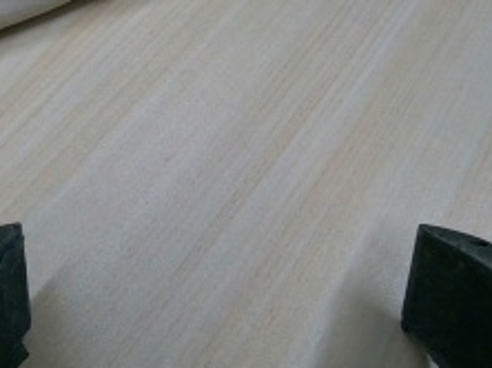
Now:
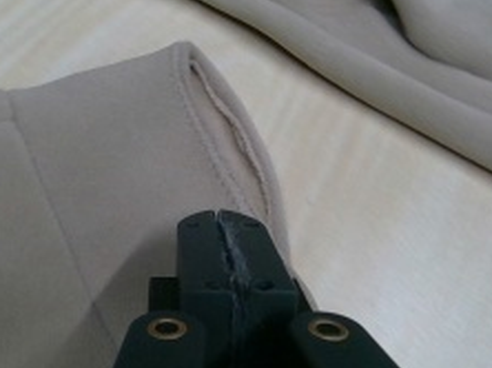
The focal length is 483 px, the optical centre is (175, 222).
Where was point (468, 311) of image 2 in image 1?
out of view
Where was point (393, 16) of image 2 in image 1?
out of view
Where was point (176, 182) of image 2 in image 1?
out of view
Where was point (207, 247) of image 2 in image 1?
on the gripper
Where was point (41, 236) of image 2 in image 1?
out of view
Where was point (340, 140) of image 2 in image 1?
out of view
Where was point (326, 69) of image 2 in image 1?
out of view
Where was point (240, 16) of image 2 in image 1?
out of view
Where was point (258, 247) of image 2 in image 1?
on the gripper
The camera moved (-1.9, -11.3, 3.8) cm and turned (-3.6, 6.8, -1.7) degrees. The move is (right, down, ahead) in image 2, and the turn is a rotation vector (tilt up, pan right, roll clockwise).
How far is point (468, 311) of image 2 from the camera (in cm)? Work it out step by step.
In image 1: out of view, so can't triangulate
Estimated depth ≈ 12.3 cm
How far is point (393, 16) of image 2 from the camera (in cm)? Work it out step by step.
In image 1: out of view, so can't triangulate
Estimated depth ≈ 15.0 cm
